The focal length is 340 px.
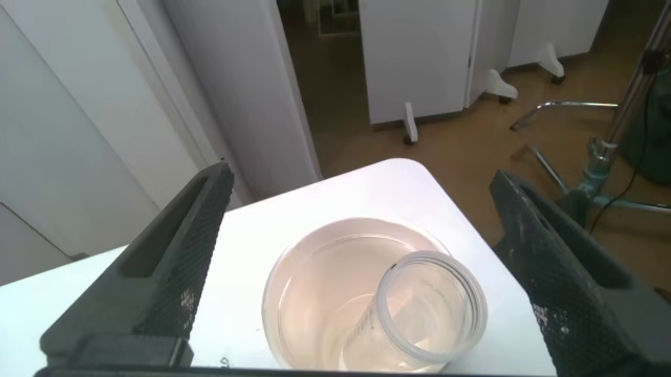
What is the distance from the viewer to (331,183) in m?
0.301

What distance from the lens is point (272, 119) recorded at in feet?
3.268

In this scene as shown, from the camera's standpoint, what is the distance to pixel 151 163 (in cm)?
98.8

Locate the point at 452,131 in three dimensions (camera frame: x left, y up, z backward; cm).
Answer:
(-49.6, 25.4, -141.1)

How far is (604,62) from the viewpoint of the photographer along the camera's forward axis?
1551mm

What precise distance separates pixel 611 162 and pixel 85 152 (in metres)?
1.416

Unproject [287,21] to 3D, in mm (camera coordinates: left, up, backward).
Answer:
(338, 1281, -2533)

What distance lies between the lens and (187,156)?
2.736ft

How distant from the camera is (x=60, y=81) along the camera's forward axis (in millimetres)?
875

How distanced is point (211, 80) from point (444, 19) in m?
0.804

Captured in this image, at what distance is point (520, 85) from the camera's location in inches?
60.54

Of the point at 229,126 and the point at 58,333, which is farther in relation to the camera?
the point at 229,126

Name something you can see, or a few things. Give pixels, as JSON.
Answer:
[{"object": "empty clear tube", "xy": [430, 306]}]

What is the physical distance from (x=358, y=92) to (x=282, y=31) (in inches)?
37.77

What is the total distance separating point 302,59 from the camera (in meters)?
2.098

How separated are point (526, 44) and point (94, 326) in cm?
187.5

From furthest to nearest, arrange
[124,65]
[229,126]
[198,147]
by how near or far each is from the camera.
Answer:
[229,126], [198,147], [124,65]

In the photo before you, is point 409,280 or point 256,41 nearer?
point 409,280
